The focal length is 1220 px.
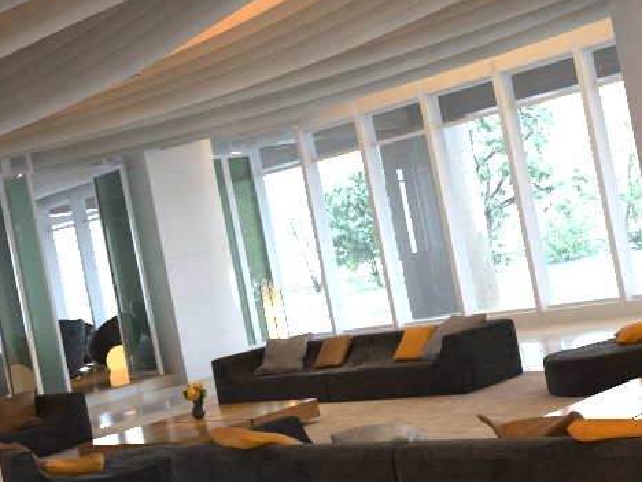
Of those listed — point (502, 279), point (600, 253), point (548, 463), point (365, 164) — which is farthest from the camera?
point (365, 164)

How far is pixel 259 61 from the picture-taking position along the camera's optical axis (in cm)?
1303

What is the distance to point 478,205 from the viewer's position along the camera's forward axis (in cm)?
1724

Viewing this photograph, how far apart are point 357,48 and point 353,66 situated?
1.03 ft

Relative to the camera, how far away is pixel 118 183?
18562 mm

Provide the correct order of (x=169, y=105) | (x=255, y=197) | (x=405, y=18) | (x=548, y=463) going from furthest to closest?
(x=255, y=197) > (x=169, y=105) > (x=405, y=18) > (x=548, y=463)

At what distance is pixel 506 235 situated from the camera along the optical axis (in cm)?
1693

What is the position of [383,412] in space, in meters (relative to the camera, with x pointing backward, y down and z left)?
(-11.13, 1.57, -0.57)

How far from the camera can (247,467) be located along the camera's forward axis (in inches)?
264

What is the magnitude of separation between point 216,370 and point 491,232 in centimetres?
509

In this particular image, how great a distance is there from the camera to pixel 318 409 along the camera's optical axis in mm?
11400

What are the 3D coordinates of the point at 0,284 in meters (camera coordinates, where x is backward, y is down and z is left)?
(-17.54, 0.62, 4.51)

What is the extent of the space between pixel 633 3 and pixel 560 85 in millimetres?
3956

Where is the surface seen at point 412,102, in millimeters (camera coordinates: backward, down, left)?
(-17787, -2033, -1341)

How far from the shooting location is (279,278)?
20573 millimetres

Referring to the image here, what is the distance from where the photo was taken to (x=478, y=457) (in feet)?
17.9

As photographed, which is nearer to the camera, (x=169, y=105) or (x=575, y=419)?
(x=575, y=419)

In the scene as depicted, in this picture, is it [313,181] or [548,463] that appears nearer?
[548,463]

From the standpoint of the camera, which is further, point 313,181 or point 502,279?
point 313,181

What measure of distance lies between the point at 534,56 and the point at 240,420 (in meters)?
7.35

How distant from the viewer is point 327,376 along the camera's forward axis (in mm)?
12555

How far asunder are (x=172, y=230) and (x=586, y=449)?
1390 centimetres

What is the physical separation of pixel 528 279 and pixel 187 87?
18.7ft
